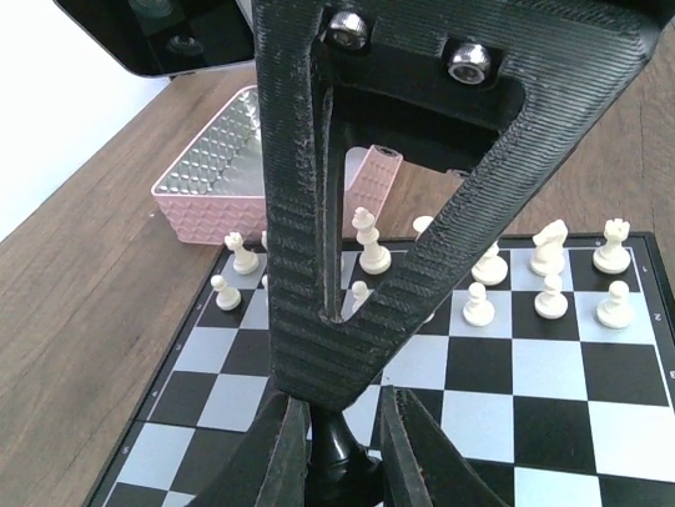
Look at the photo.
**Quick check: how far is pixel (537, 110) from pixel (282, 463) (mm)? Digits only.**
65

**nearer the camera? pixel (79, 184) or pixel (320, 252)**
pixel (320, 252)

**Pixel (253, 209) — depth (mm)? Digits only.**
344

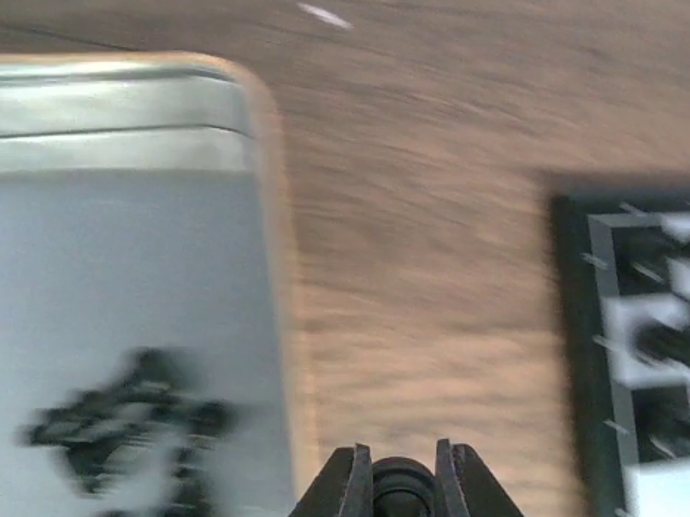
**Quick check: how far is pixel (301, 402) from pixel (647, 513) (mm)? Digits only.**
134

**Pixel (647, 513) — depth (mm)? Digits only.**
200

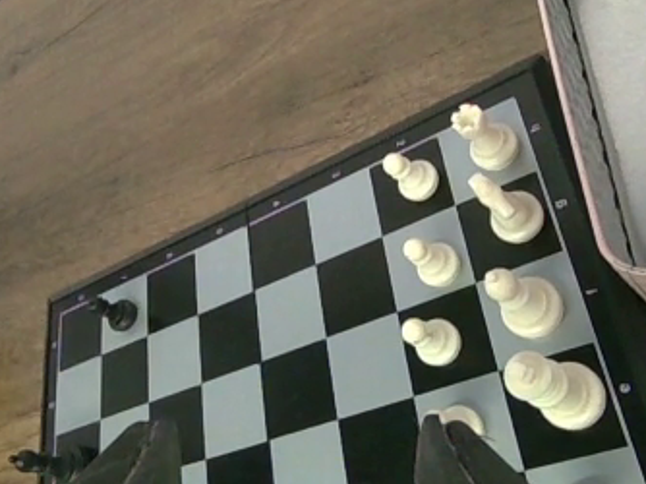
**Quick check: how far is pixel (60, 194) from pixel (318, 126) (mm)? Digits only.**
194

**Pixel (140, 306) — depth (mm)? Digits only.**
361

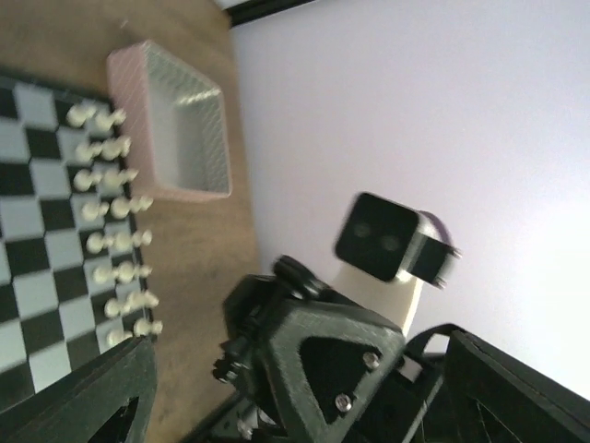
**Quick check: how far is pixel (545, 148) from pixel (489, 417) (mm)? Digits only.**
686

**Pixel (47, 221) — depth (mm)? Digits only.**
309

